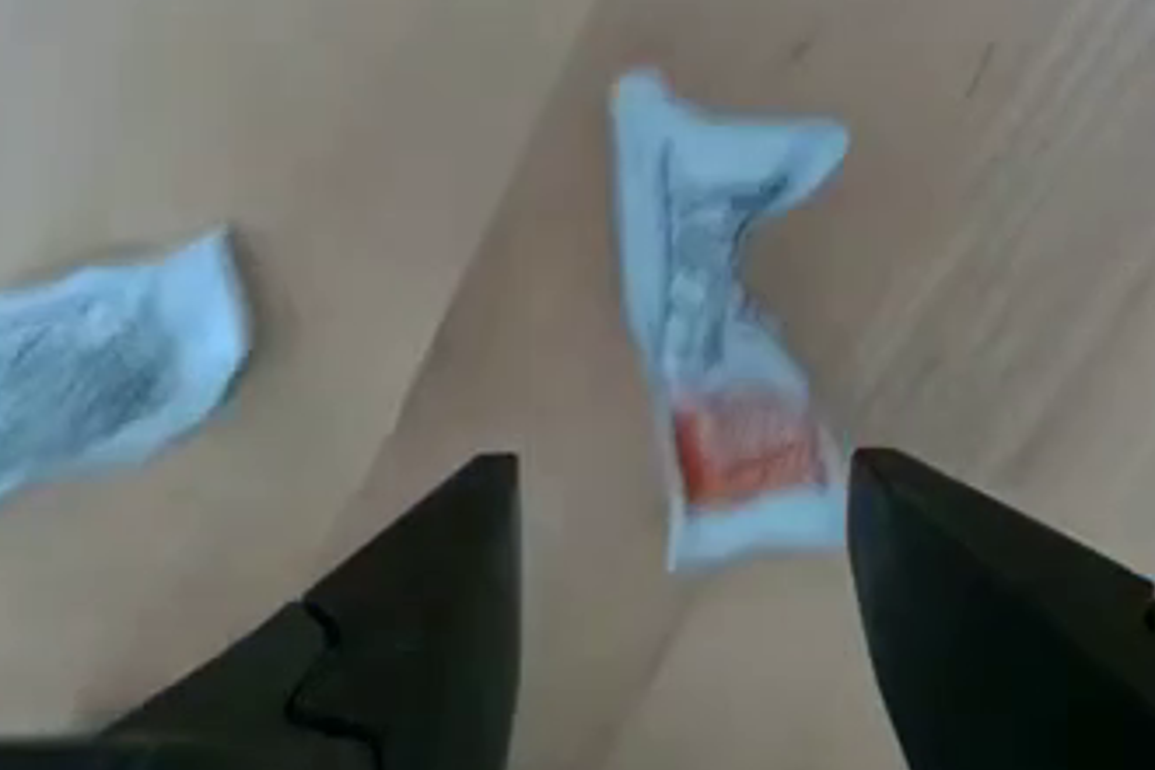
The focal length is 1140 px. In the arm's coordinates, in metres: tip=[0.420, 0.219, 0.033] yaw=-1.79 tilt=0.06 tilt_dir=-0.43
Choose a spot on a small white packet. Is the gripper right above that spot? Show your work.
Small white packet: pixel (715, 173)
Going straight down, the gripper lands at: (654, 380)
Error right in the image: about 0.006 m
Error up in the image: about 0.026 m
Image right, in the arm's axes = (cos(yaw), sin(yaw)) = (cos(-1.79), sin(-1.79)) = (-0.217, -0.976)
Image up, in the arm's axes = (-sin(yaw), cos(yaw)) = (0.976, -0.217)
Move = error right * image right + error up * image up = 0.006 * (-0.217, -0.976) + 0.026 * (0.976, -0.217) = (0.024, -0.011) m
New position = tip + move = (0.420, 0.219) + (0.024, -0.011) = (0.444, 0.208) m
Length of the move = sqrt(0.024^2 + (-0.011)^2) = 0.026 m
Lined up (within 0.02 m)? 0.026 >= 0.02, so no
